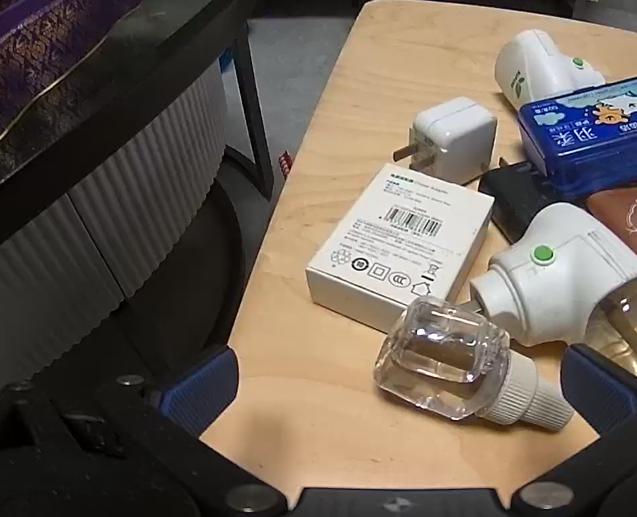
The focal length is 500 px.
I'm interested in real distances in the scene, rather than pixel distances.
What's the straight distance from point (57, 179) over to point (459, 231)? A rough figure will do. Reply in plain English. Estimated: 18 cm.
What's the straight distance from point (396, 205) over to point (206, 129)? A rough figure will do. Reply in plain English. Estimated: 27 cm.
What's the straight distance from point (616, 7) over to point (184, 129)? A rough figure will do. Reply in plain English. Estimated: 132 cm.
